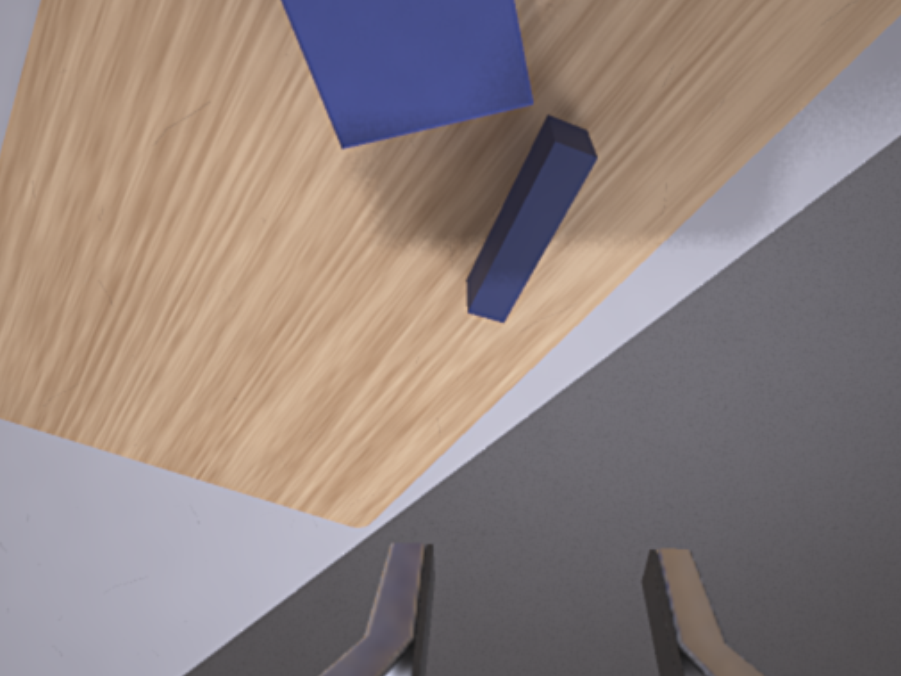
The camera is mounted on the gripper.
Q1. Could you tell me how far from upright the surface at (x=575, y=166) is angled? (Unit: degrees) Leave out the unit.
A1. 90

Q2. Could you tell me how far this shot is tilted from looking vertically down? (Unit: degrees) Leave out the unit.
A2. 43

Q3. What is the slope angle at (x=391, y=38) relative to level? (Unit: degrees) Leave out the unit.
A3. 0

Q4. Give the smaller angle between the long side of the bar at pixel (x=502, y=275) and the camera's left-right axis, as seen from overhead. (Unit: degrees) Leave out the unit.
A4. 70

